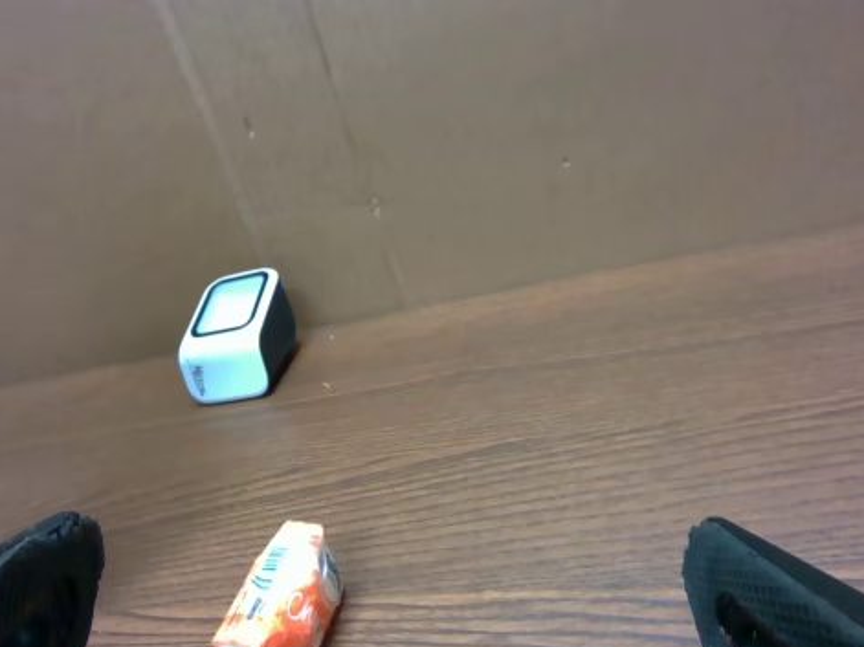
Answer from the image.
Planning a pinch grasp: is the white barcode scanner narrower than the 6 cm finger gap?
No.
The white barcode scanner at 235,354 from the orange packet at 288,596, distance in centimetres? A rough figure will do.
About 31 cm.
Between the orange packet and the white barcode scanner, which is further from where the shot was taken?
The white barcode scanner.
